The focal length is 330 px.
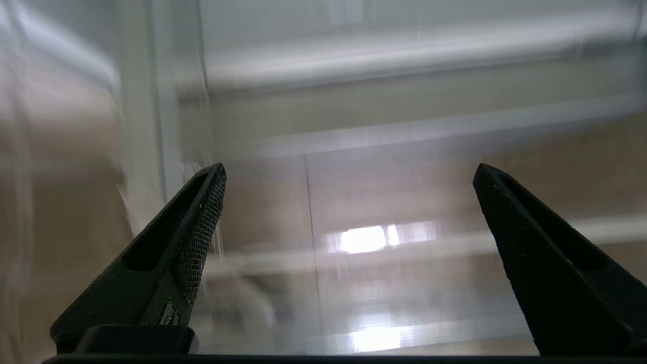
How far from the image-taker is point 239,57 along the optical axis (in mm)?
331
